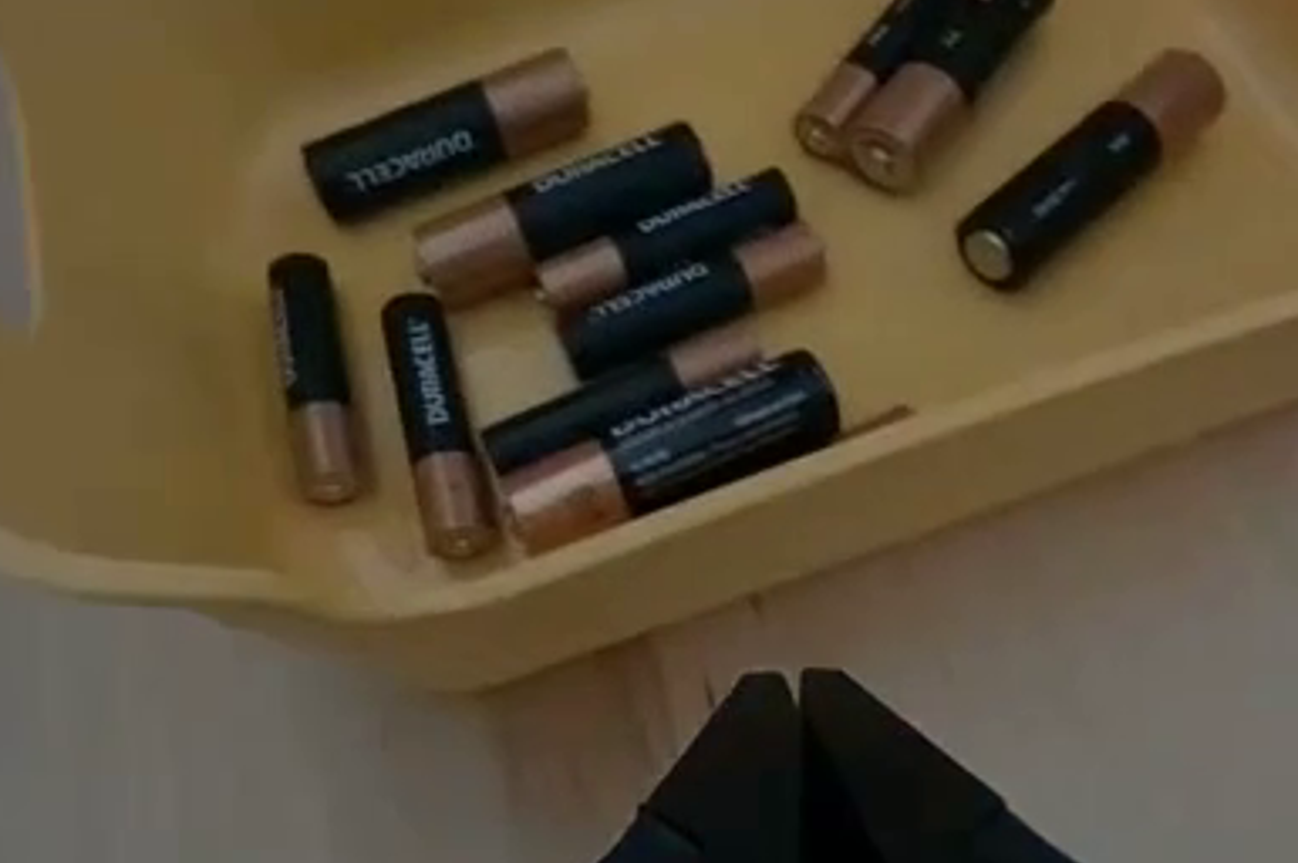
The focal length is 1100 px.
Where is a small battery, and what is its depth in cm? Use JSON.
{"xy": [510, 112], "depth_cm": 18.6}
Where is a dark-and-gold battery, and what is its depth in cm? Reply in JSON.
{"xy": [1141, 129], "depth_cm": 17.1}
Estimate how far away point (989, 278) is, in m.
0.176
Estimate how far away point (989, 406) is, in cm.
11.4
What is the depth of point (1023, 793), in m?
0.145
